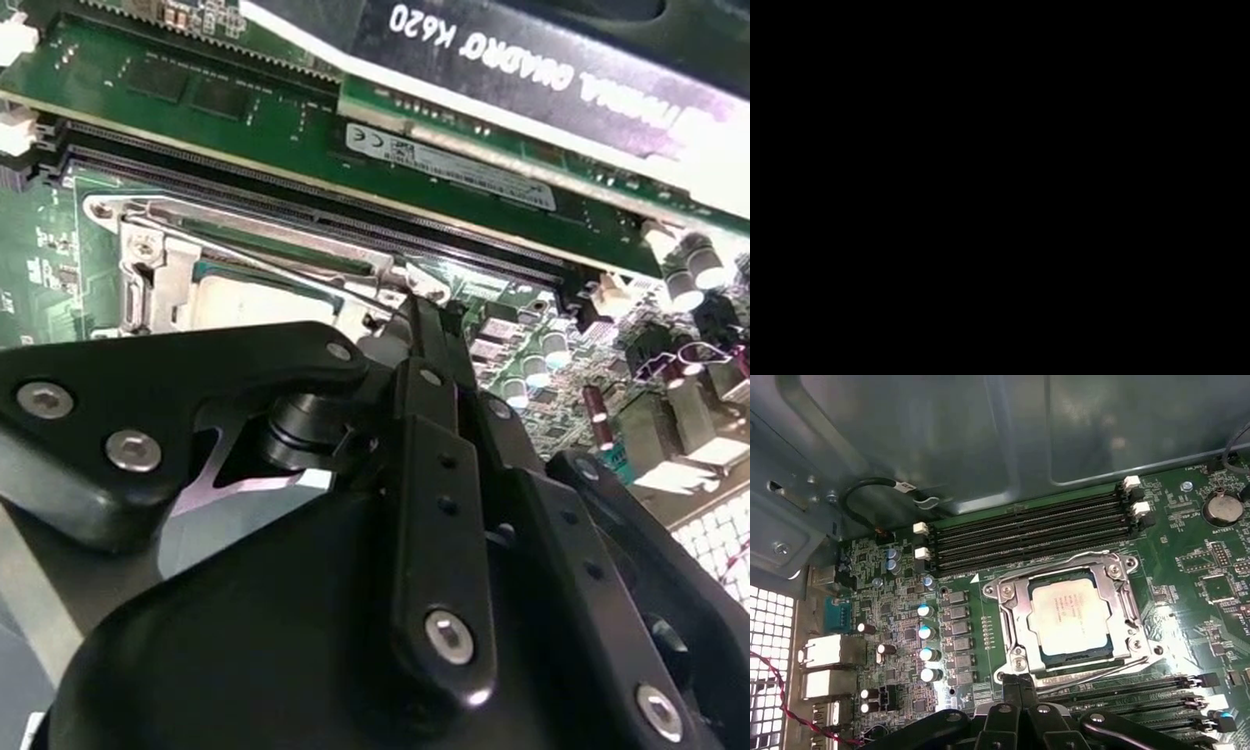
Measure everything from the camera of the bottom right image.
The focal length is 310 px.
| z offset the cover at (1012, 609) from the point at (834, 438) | 4.1 centimetres |
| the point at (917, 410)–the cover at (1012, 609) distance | 12.3 centimetres |
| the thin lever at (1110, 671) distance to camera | 17.8 centimetres |
